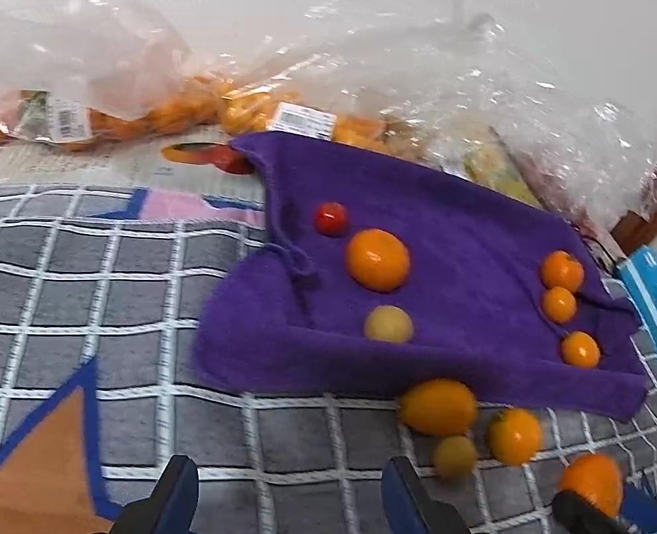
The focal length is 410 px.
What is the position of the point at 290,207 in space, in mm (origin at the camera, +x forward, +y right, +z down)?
(298, -27, -44)

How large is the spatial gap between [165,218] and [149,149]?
101 millimetres

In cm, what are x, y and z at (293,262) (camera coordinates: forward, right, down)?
(22.6, -1.9, -0.3)

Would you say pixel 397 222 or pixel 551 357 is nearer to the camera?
pixel 551 357

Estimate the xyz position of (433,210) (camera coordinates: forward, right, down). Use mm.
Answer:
(369, 96, -55)

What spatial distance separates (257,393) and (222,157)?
22.5 centimetres

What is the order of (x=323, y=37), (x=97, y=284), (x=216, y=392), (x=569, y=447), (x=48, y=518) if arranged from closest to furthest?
(x=48, y=518) < (x=216, y=392) < (x=97, y=284) < (x=569, y=447) < (x=323, y=37)

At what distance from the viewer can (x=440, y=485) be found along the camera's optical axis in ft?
0.61

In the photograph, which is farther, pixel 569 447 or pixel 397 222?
pixel 397 222

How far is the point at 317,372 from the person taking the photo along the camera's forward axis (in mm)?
192

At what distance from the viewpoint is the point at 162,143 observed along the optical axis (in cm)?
33.3

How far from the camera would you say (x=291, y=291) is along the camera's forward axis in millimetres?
210

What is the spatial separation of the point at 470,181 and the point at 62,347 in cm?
36.1

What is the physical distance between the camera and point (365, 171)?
345 mm

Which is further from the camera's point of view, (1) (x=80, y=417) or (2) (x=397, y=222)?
(2) (x=397, y=222)

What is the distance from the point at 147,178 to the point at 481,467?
304 millimetres

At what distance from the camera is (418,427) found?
0.20 meters

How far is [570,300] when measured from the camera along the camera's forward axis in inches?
12.06

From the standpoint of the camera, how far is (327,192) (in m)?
0.33

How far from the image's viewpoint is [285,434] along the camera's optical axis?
181mm

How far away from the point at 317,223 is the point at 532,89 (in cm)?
29.8

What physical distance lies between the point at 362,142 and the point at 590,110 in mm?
240

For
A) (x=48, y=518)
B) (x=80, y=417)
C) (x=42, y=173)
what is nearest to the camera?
(x=48, y=518)
